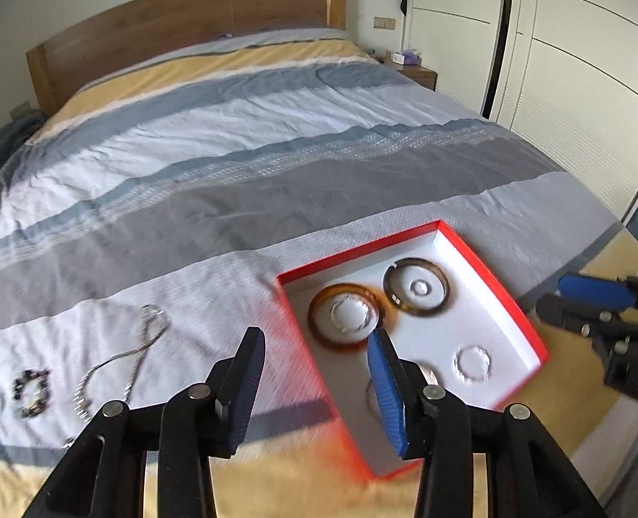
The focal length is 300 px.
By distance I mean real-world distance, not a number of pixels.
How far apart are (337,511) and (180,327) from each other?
0.221 meters

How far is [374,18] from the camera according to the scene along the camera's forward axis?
141.3cm

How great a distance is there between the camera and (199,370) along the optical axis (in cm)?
23.8

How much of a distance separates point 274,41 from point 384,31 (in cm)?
92.2

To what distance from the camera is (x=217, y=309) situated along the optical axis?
0.284 metres

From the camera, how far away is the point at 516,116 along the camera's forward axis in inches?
43.28

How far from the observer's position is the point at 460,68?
4.233ft

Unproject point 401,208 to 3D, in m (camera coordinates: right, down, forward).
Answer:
(0.110, -0.068, 0.384)

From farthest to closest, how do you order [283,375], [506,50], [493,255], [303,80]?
[506,50] → [303,80] → [493,255] → [283,375]

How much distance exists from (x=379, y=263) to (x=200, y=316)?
198 mm

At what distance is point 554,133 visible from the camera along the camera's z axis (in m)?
0.933

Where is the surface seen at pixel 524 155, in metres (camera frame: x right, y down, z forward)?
(0.474, -0.239, 0.532)

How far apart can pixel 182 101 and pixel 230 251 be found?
696 mm

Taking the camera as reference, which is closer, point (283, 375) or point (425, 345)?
point (283, 375)

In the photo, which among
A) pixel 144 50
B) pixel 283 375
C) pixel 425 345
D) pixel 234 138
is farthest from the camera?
pixel 144 50

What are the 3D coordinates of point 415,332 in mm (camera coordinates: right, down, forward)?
(95, 72, 275)

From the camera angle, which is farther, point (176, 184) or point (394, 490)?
point (176, 184)

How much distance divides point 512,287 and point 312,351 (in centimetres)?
24.6

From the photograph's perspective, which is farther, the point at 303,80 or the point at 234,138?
the point at 303,80

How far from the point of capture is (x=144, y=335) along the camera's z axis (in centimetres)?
25.9

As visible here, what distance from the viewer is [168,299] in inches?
11.40

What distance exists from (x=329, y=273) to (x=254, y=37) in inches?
53.26

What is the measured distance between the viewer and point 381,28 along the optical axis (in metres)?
1.481
